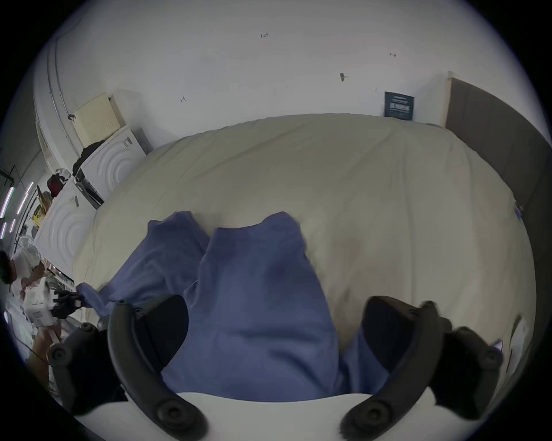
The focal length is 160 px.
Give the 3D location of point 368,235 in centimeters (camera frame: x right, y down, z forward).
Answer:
(13.6, 2.2, 21.7)

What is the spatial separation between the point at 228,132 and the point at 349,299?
2.420 feet

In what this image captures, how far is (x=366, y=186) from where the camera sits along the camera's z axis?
0.887ft

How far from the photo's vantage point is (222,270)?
0.22 m

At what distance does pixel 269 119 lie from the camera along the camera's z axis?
635mm

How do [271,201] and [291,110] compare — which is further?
[291,110]

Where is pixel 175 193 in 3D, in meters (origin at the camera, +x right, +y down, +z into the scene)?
(-0.296, -0.081, 0.419)

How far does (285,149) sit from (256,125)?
0.992 ft

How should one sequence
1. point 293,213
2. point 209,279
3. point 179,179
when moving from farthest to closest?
1. point 179,179
2. point 293,213
3. point 209,279

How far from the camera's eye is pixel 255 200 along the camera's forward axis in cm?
31.4

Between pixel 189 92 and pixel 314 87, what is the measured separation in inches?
31.49

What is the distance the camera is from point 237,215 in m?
0.30

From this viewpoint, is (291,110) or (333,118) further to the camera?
(291,110)

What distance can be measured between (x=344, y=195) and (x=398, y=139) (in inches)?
12.25

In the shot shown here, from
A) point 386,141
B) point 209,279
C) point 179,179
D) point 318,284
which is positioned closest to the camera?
point 318,284

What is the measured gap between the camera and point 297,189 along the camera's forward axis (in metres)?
0.30

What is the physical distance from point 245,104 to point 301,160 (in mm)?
719

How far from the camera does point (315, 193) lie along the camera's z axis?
289 millimetres

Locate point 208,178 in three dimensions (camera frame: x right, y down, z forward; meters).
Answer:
(-0.185, -0.115, 0.413)

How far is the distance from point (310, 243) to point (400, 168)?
0.27 meters

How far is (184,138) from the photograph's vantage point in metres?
0.83

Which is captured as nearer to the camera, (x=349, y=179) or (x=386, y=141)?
(x=349, y=179)

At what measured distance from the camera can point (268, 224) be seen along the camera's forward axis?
0.854ft
